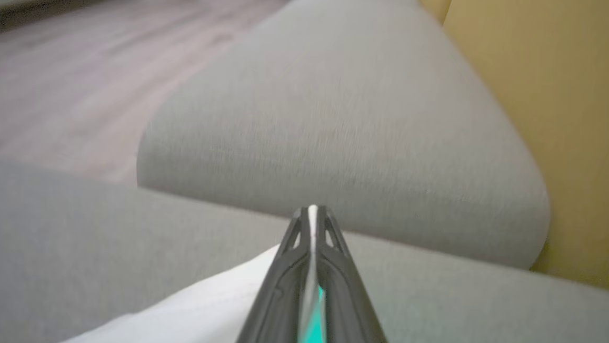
Prompt: how much further is the spot at pixel (78,6) than the spot at pixel (116,30) from the cam
Response: 1.2 ft

Prompt: how much further is the spot at pixel (171,43) than the spot at pixel (363,244) from the cam
Response: 4.3 ft

Prompt: how much further is the spot at pixel (93,19) than the spot at pixel (492,276) from the cam
Response: 5.2 ft

Prompt: The spot at pixel (498,203) — depth?
Response: 1.0 ft

Prompt: Distance from the spot at pixel (492,276) to the spot at pixel (116,30)?
Response: 7.0 ft

